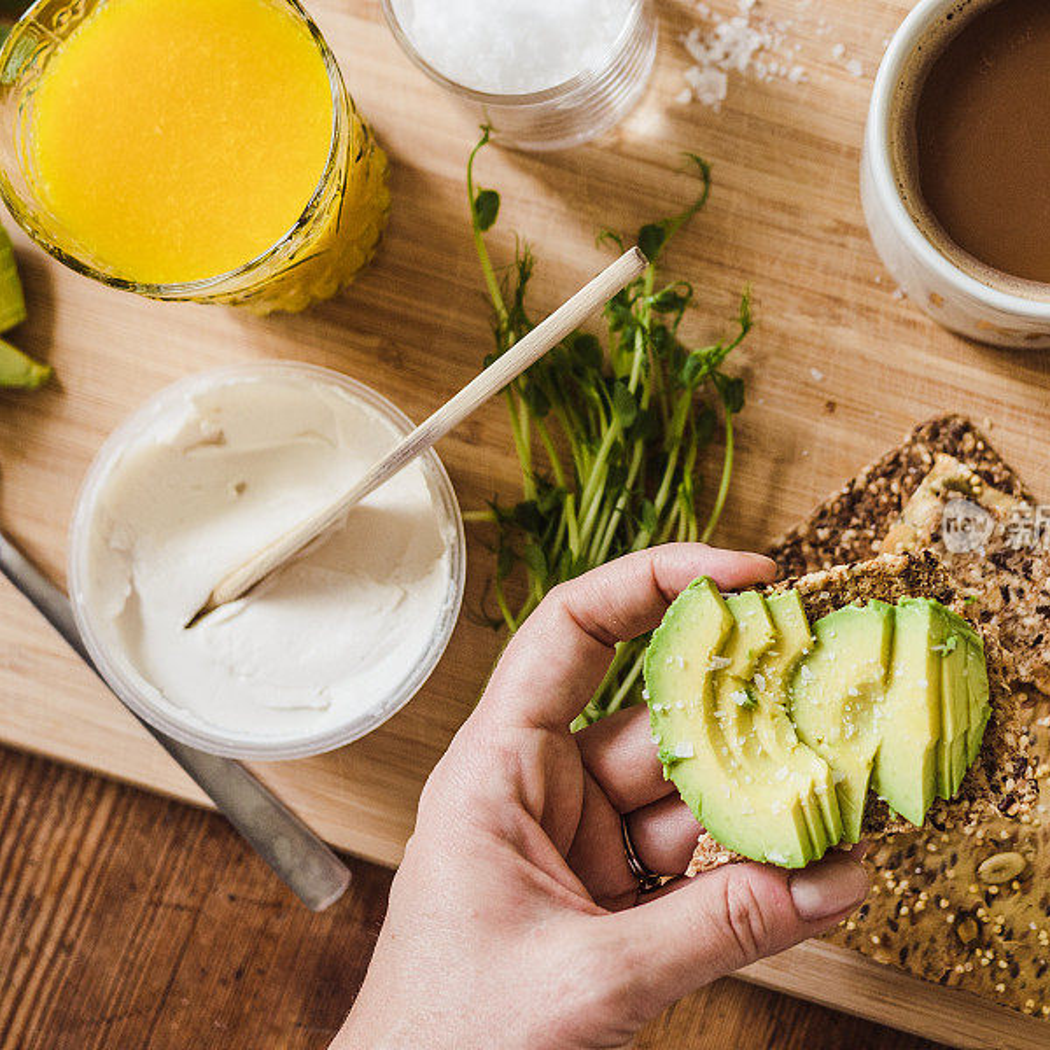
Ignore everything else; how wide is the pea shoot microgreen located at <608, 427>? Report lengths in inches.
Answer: Probably around 2.3 inches.
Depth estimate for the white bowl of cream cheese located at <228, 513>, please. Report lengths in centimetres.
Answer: I'd estimate 45.6 centimetres.
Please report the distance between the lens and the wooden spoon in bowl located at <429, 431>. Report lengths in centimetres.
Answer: It's roughly 41.8 centimetres from the lens.
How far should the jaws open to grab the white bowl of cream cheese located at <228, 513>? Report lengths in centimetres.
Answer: It measures about 10.6 centimetres.
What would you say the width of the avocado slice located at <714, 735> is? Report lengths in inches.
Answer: Approximately 0.8 inches.
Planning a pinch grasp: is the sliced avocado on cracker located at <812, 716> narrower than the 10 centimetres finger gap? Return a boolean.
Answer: True
